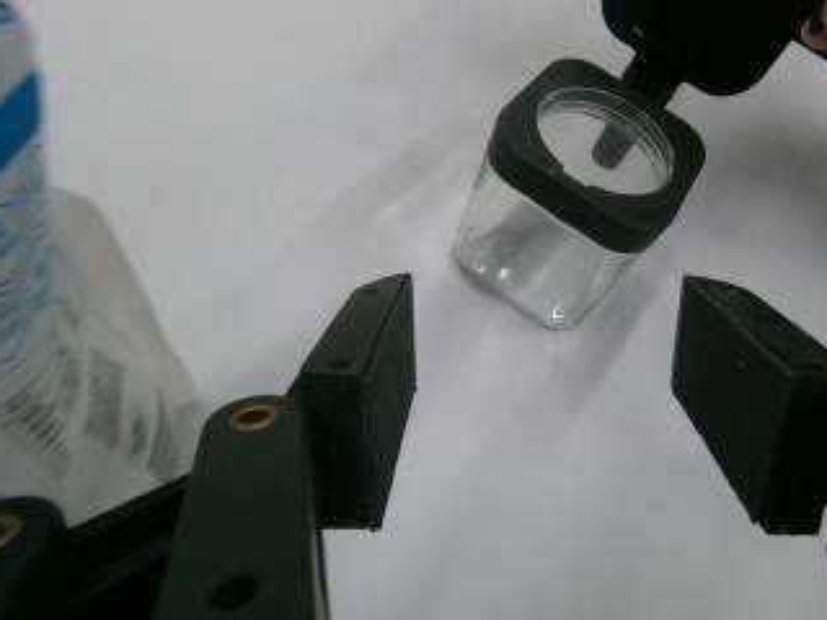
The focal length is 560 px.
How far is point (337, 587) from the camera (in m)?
0.18
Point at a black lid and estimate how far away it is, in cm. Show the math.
Position in the image: (621, 220)
Opposite edges: (511, 101), (677, 205)
Apparent span = √((677 - 511)² + (205 - 101)²) = 196 px
True span ≈ 7.2 cm
Depth = focal length · true span / apparent span = 560 · 7.2 / 196 = 20.6 cm
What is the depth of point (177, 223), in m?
0.24
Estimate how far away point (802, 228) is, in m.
0.35
